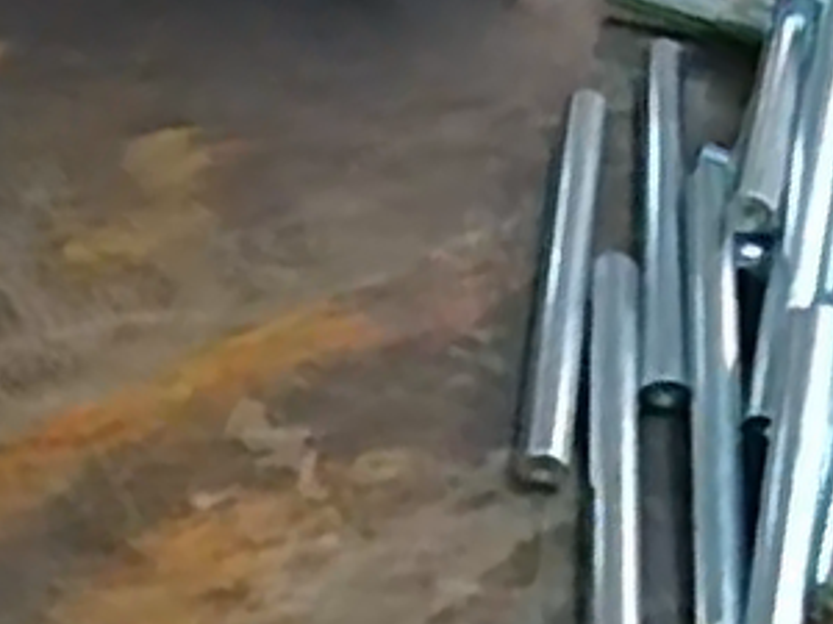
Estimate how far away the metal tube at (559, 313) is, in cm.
56.1
